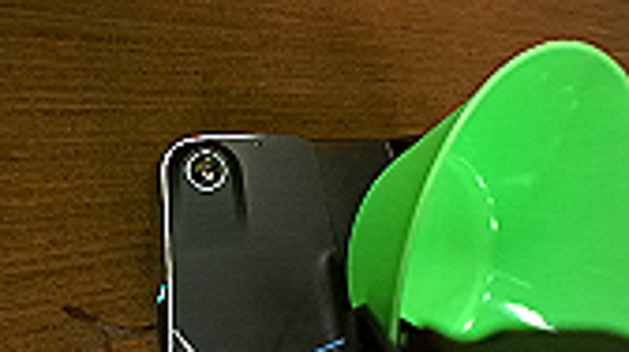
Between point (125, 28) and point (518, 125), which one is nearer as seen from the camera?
point (518, 125)

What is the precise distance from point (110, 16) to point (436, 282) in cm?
87.0

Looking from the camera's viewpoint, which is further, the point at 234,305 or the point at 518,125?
the point at 234,305

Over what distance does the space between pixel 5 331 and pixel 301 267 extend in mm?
446

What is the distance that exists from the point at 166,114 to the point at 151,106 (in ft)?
0.120

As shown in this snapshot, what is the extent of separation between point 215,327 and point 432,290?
12.87 inches

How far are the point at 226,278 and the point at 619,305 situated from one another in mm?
384

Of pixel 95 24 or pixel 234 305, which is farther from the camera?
pixel 95 24

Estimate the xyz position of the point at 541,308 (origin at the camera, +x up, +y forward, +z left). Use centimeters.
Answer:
(-6.8, 17.4, -11.6)

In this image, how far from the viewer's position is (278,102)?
74.5 cm

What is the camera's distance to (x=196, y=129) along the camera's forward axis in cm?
60.1

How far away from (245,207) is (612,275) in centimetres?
39.5

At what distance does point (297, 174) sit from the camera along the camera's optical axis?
527mm

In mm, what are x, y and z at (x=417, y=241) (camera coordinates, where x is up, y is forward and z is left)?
(-32, 167, -51)

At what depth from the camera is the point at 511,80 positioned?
144 mm

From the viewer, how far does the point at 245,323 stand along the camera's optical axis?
427 mm

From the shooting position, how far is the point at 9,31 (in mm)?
675

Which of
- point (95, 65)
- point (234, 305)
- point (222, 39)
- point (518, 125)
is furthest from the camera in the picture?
point (222, 39)

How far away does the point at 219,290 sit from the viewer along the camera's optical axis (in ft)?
1.409

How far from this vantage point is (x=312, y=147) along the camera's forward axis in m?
0.563

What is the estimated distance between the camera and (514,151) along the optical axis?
0.172 meters

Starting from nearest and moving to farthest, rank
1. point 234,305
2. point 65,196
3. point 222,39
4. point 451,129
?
point 451,129, point 234,305, point 65,196, point 222,39

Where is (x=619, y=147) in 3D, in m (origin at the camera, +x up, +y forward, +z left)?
(0.013, 0.160, -0.144)
